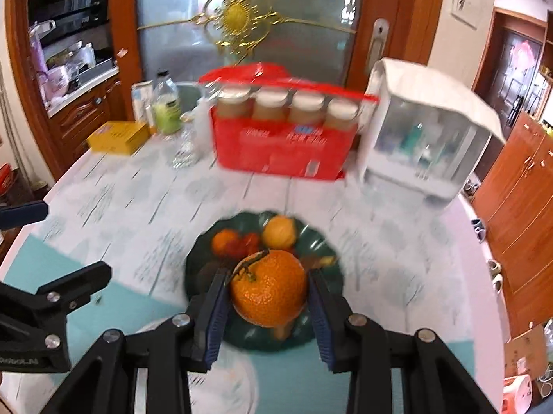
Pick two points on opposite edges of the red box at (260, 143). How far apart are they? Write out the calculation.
True size ≈ 27.9 cm
Opposite edges: (213, 137), (347, 154)
Size in pixels = sqrt((347 - 213)^2 + (154 - 137)^2) = 135 px
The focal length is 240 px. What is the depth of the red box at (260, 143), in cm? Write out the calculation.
Distance from the camera = focal length * true size / size in pixels = 240 * 27.9 / 135 = 49.6 cm
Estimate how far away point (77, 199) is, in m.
0.442
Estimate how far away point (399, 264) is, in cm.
39.5
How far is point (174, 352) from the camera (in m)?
0.061
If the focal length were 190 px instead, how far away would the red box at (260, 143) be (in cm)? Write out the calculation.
Distance from the camera = focal length * true size / size in pixels = 190 * 27.9 / 135 = 39.3 cm
